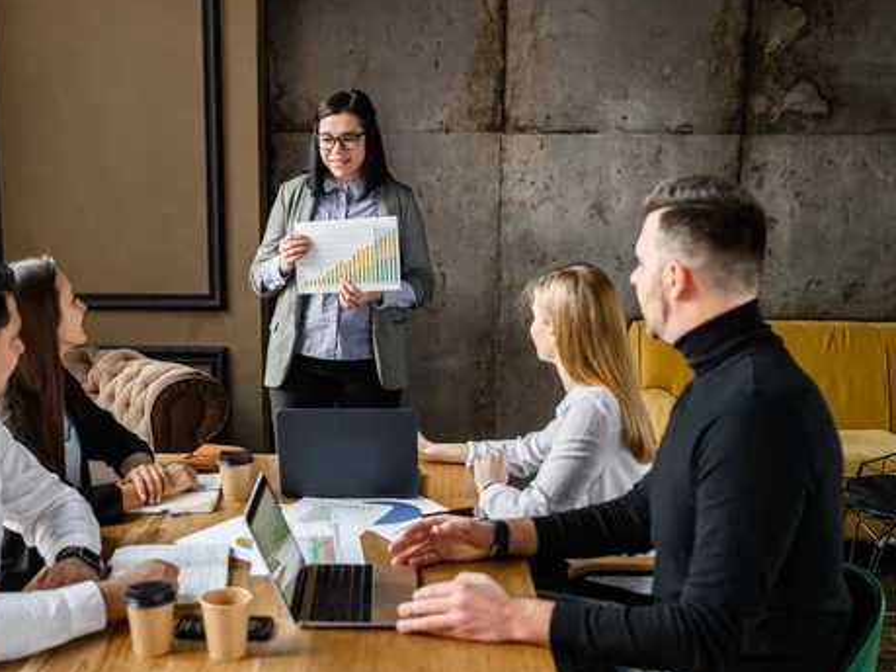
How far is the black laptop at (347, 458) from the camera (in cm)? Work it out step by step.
Opposite edges: (275, 451), (417, 451)
Physical size ≈ 30.4 cm
Apparent size = 417 - 275 = 142 px
Focal length ≈ 1110 px
Depth = focal length × physical size / apparent size = 1110 × 30.4 / 142 = 237.6 cm
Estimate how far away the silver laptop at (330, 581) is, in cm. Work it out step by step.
Opposite edges: (249, 498), (409, 599)
Physical size ≈ 31.9 cm
Apparent size = √((409 - 249)² + (599 - 498)²) = 189 px
Depth = focal length × physical size / apparent size = 1110 × 31.9 / 189 = 187.3 cm
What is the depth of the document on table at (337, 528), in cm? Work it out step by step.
Opposite edges: (281, 510), (387, 511)
Physical size ≈ 20.9 cm
Apparent size = √((387 - 281)² + (511 - 510)²) = 106 px
Depth = focal length × physical size / apparent size = 1110 × 20.9 / 106 = 218.9 cm
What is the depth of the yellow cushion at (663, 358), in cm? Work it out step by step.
Opposite edges: (629, 327), (689, 380)
Physical size ≈ 32.9 cm
Apparent size = √((689 - 629)² + (380 - 327)²) = 80 px
Depth = focal length × physical size / apparent size = 1110 × 32.9 / 80 = 456.5 cm
